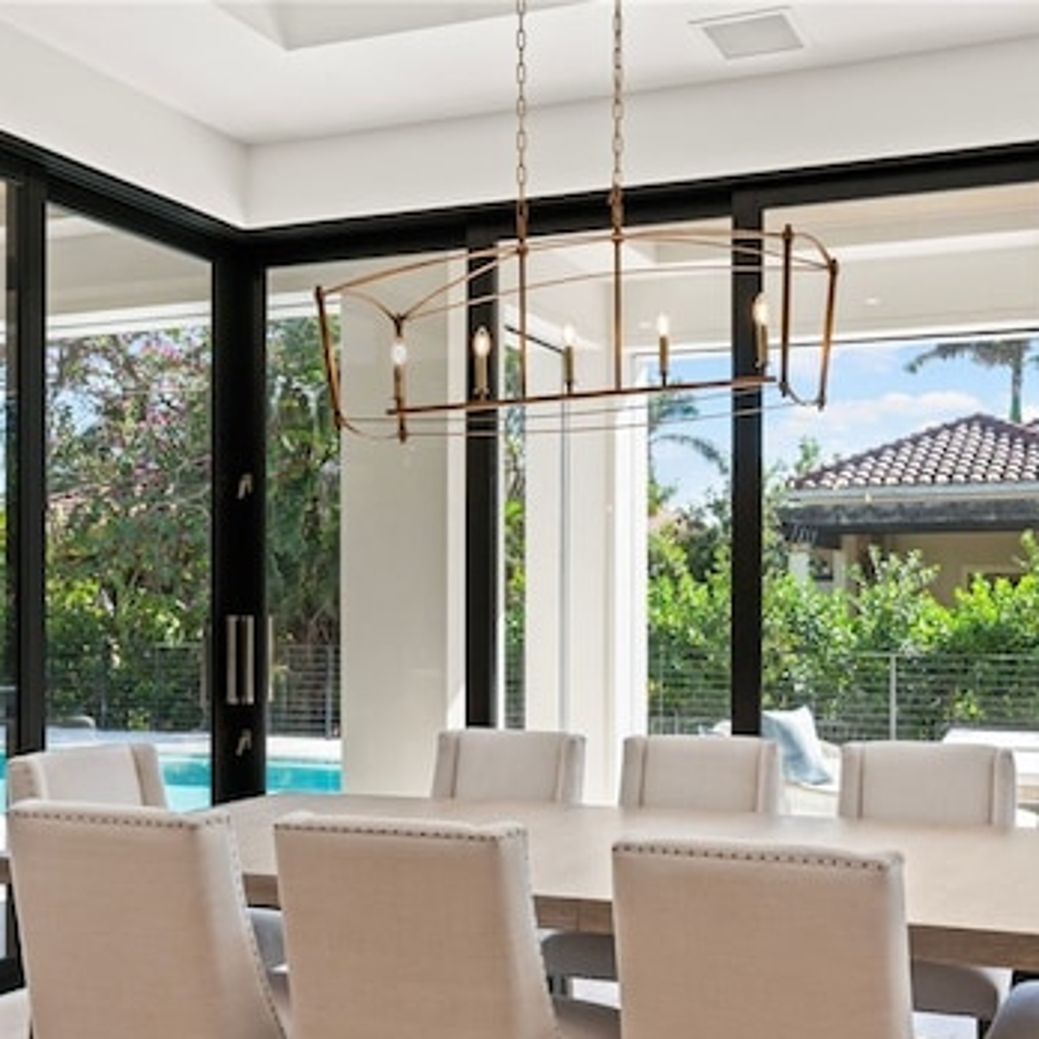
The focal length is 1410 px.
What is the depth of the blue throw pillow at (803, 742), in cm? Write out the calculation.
Edge pixels: (782, 709), (814, 787)
Physical span ≈ 27.6 cm
Span in the image = √((814 − 782)² + (787 − 709)²) = 84 px
Distance = focal length × physical span ÷ span in the image = 1410 × 27.6 ÷ 84 = 463.3 cm
